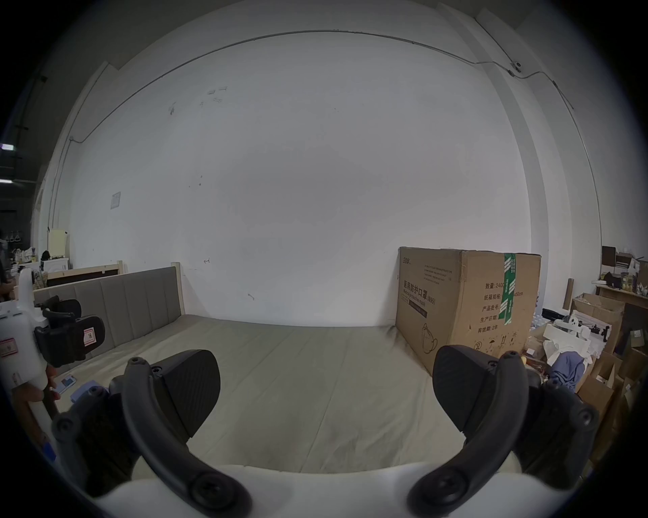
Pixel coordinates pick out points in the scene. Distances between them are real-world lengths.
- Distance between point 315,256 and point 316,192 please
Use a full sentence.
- The real-world distance between point 315,256 and point 316,192 is approximately 38.3 cm.
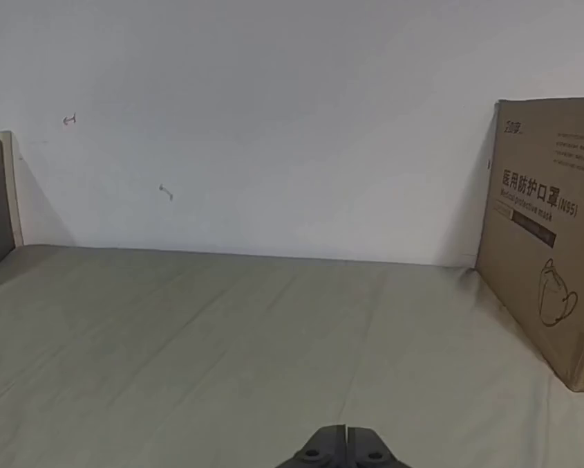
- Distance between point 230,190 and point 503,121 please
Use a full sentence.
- The real-world distance between point 230,190 and point 503,121 is approximately 77.6 cm.
